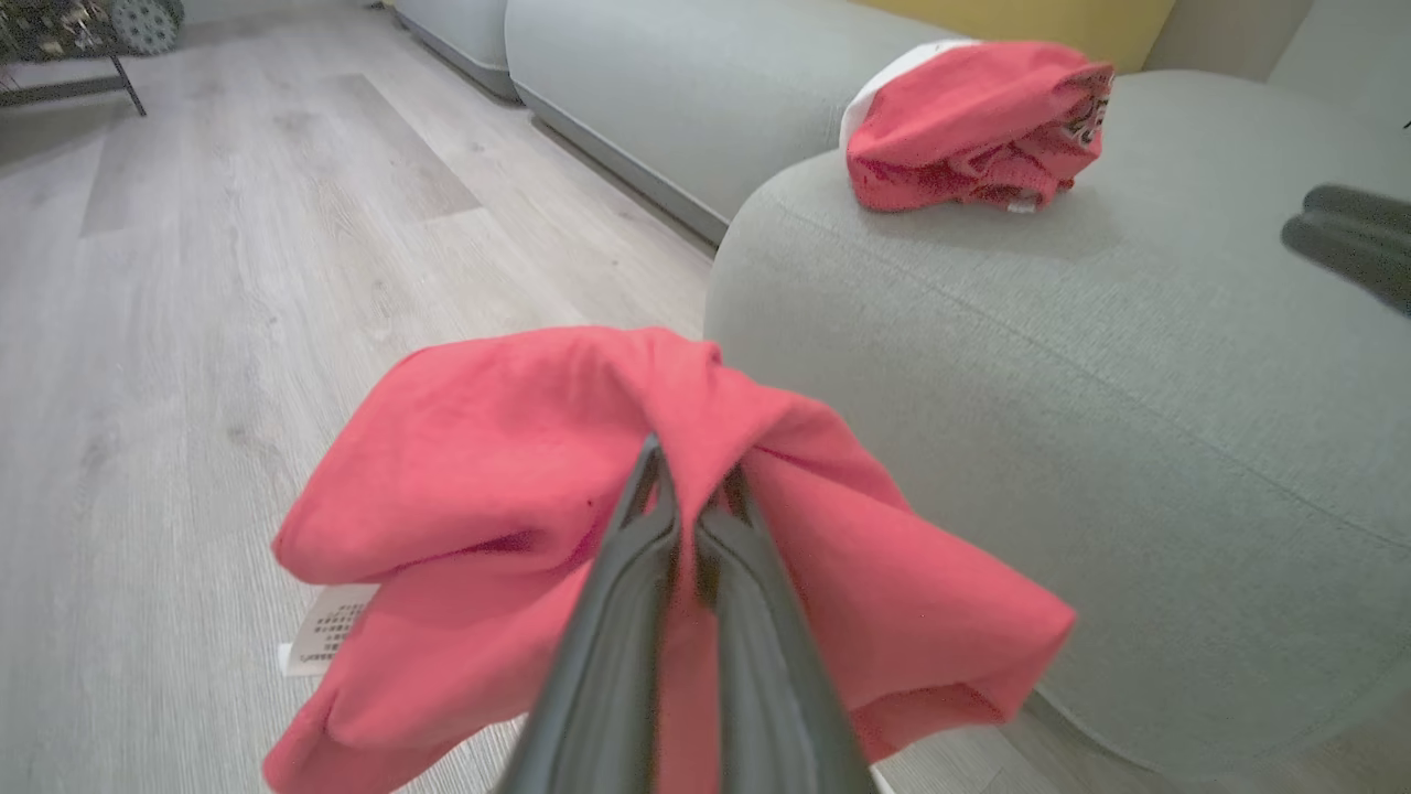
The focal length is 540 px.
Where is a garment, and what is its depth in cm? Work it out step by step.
Pixel: (972, 122)
Edge pixels: (843, 124), (1100, 126)
Size in the image = sqrt((1100 - 843)^2 + (126 - 124)^2) = 257 px
Real size ≈ 17.7 cm
Distance = focal length * real size / size in the image = 540 * 17.7 / 257 = 37.2 cm
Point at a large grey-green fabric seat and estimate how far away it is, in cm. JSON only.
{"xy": [1119, 384], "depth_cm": 31.7}
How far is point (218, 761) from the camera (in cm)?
42.3
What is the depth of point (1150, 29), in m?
0.927
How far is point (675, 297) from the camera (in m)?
0.938
